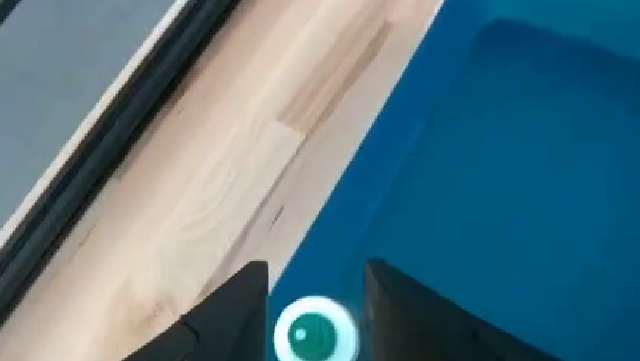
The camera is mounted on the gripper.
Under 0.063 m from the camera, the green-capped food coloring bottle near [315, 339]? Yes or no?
No.
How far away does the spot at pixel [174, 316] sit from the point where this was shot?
Approx. 0.256 m.
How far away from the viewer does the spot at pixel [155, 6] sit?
Approx. 1.482 m.
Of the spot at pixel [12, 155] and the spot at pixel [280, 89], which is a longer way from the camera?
The spot at pixel [12, 155].
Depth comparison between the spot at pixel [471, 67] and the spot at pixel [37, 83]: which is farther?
The spot at pixel [37, 83].
